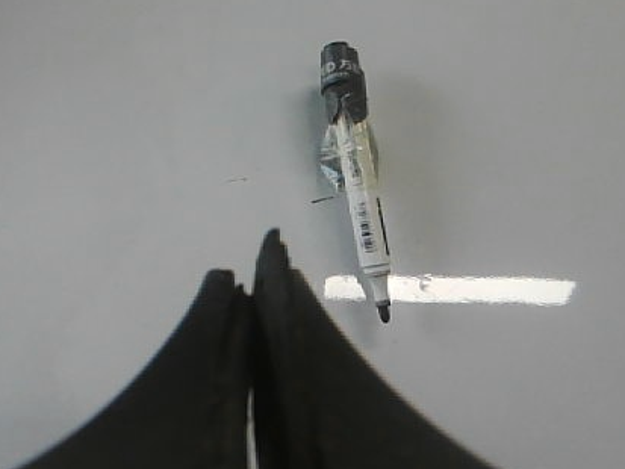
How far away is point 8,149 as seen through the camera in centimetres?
36.9

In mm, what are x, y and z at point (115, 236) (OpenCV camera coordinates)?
(-98, 1, 369)

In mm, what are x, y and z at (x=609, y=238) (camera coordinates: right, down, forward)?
(146, 1, 387)

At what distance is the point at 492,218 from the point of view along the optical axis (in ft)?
1.260

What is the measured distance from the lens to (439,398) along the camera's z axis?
37.0cm

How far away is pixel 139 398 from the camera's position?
0.076 m

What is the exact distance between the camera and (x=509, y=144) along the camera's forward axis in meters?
0.390

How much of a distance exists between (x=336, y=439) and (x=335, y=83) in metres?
0.301

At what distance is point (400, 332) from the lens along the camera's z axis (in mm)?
373

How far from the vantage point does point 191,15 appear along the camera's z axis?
0.387 meters

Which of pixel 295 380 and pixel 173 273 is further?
pixel 173 273

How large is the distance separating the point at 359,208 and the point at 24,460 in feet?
0.639

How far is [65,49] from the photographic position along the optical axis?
0.379 m

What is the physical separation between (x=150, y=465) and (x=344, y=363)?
1.14 inches

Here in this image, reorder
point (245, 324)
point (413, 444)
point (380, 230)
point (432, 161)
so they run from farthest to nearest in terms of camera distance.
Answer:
point (432, 161), point (380, 230), point (245, 324), point (413, 444)

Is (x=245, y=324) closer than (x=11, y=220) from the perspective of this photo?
Yes

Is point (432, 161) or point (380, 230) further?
point (432, 161)

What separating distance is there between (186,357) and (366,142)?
0.931 ft

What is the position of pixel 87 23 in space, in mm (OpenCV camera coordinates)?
(-120, -112, 382)

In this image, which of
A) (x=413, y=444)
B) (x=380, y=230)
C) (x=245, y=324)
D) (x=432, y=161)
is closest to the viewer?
(x=413, y=444)

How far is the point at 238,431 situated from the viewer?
8.6 cm

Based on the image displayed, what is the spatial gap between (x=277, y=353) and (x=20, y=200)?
1.024 ft

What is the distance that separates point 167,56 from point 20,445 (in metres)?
0.203
